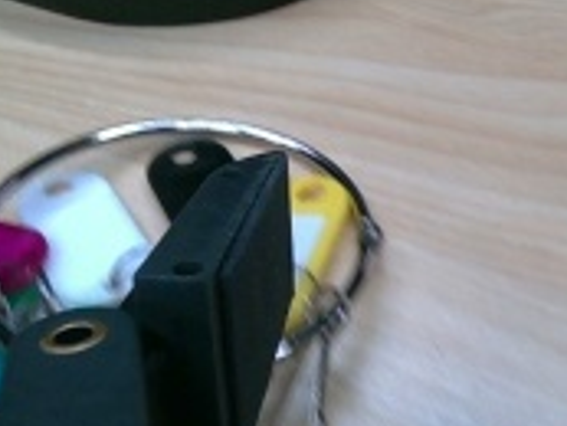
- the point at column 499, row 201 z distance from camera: 0.174 m.
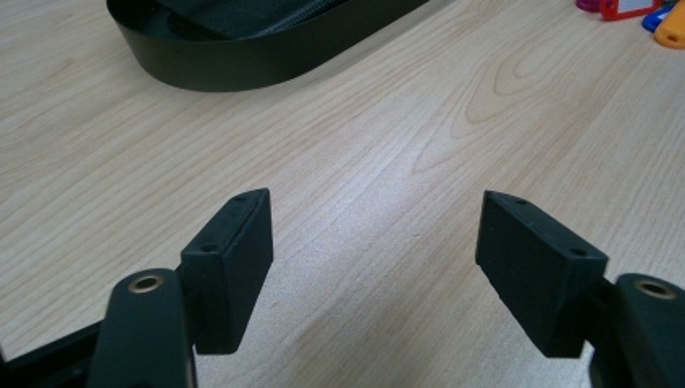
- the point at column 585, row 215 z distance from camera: 0.147 m.
